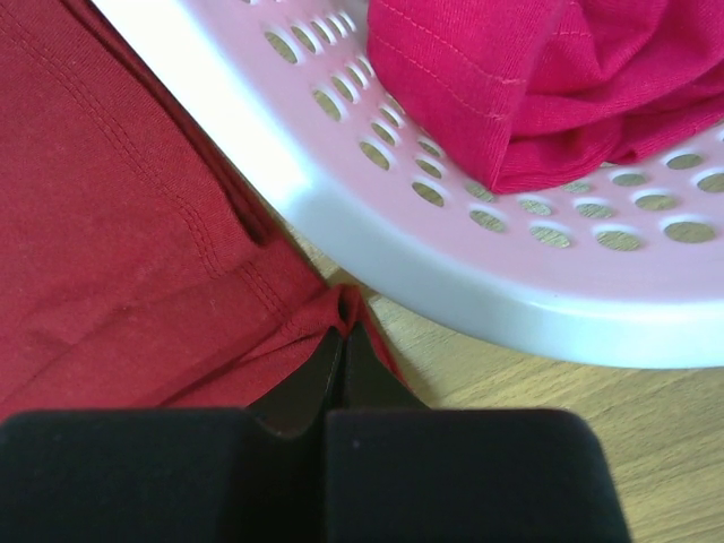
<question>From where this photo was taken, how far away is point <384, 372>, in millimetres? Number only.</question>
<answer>100</answer>
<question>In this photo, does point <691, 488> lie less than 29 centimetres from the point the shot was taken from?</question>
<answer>yes</answer>
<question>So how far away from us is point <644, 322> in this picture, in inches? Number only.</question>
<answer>2.6</answer>
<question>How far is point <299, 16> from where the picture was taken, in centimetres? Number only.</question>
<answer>8.7</answer>
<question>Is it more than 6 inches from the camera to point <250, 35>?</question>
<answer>no</answer>
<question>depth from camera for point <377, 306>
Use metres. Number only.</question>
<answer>0.166</answer>
